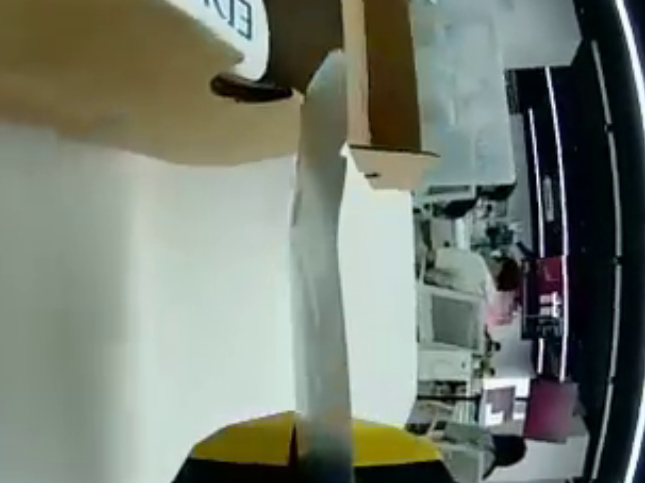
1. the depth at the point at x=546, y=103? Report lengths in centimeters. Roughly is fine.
466
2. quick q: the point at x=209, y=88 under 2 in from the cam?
No.
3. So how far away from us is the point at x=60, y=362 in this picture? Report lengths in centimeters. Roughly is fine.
14
